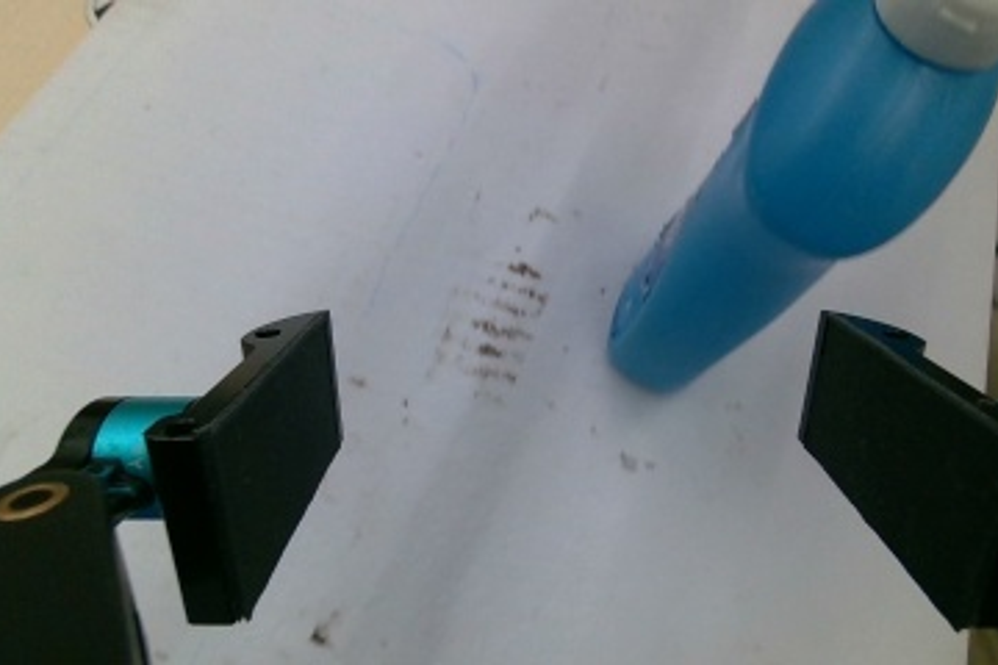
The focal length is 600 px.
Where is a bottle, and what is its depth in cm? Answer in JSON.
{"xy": [858, 131], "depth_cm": 13.9}
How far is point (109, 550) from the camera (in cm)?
5.6
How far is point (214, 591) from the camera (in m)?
0.07
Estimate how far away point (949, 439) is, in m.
0.07
